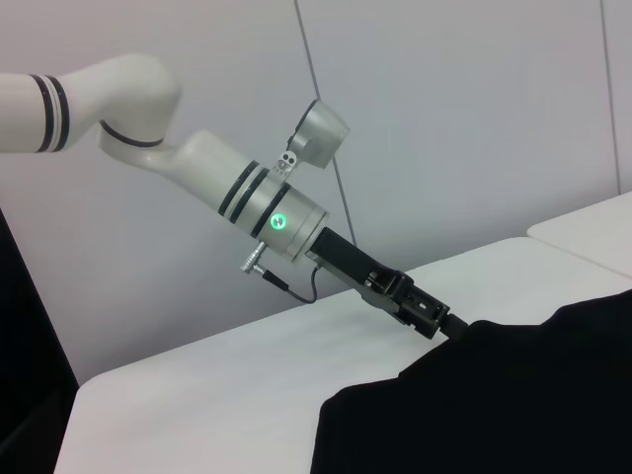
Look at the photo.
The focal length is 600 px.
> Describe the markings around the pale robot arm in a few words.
Dark bands around it
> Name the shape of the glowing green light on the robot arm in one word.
Round
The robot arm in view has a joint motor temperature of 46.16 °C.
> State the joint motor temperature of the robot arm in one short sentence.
The robot arm's joint motor temperature is 46.16 °C.
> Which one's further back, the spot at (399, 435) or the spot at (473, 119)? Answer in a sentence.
Between the spot at (399, 435) and the spot at (473, 119), the more distant from the lens is the spot at (473, 119).
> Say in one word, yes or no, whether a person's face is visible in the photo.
No
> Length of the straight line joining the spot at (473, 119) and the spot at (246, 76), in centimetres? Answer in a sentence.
The distance of the spot at (473, 119) from the spot at (246, 76) is about 30.0 centimeters.
